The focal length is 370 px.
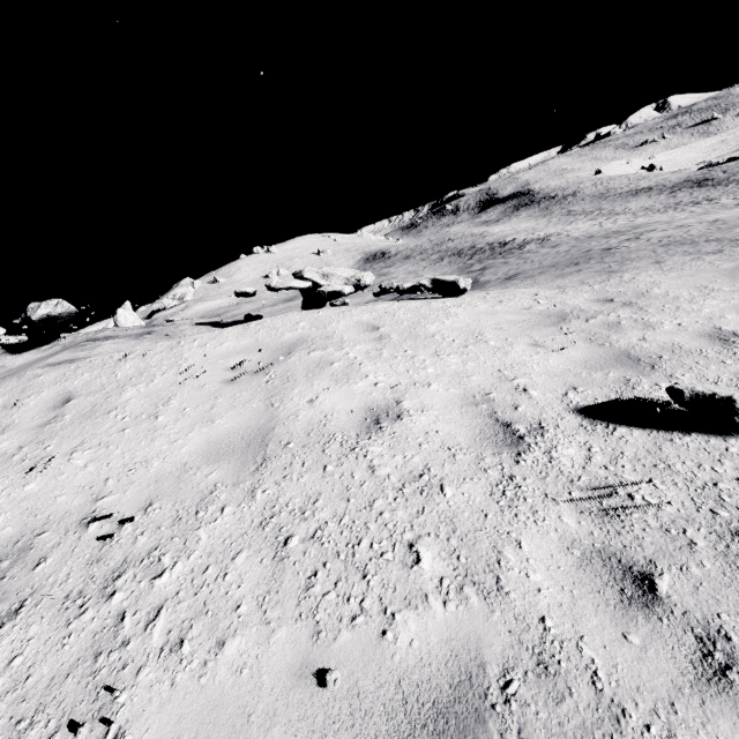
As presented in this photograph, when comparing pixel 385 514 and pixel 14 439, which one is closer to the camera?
pixel 385 514

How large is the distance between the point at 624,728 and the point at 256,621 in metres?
1.75

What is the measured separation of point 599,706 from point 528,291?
700cm

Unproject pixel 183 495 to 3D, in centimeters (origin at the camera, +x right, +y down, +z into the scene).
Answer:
(-155, 105, 308)

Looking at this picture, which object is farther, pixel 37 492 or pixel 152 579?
pixel 37 492

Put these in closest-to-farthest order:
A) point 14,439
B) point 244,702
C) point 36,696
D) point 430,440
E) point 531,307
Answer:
point 244,702 < point 36,696 < point 430,440 < point 14,439 < point 531,307

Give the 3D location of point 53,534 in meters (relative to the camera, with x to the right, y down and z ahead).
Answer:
(-2.59, 1.35, 3.03)

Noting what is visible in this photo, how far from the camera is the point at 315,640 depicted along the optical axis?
1926mm

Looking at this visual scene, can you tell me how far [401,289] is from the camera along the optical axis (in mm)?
8078

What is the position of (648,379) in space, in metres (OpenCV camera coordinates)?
(2.90, 0.10, 3.84)

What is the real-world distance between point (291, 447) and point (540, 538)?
2041 mm

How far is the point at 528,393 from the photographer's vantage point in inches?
151

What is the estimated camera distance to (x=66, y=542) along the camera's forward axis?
9.66 feet

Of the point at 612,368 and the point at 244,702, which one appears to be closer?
the point at 244,702

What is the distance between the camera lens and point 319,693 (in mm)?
1732

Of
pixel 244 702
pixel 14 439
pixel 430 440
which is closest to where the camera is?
pixel 244 702

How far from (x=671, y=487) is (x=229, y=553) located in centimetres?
302

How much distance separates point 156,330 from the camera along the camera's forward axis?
8680 mm

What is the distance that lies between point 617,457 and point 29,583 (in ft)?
14.7

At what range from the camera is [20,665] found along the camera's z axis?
7.17 feet

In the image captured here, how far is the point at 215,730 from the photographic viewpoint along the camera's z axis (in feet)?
5.60

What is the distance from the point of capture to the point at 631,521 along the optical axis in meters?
2.33

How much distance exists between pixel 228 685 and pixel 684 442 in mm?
3467
